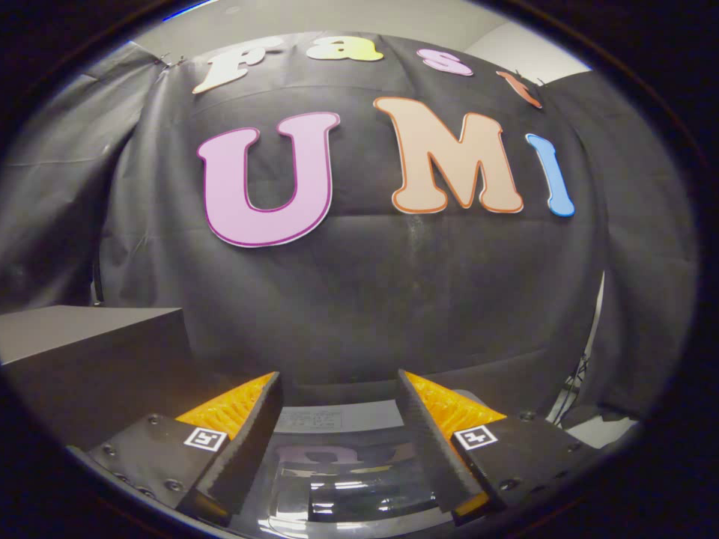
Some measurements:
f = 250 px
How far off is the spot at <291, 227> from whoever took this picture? Measured from the camera, the spot at <291, 227> is 39.0 centimetres away.
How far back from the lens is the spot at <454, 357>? In this image, the depth of the spot at <454, 357> is roughly 43.8 centimetres.
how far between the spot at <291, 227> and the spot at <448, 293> A straight line from the spot at <291, 227> to the spot at <448, 293> would be 30.5 centimetres long.
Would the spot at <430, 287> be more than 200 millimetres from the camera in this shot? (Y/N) Y
